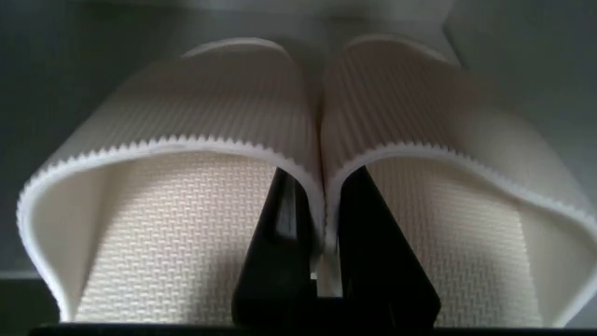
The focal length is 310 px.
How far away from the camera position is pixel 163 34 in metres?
0.276

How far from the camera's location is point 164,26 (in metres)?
0.279

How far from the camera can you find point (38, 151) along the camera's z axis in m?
0.203

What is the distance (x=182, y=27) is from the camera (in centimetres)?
28.2

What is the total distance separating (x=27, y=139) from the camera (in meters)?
0.207

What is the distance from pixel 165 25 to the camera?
0.280 meters
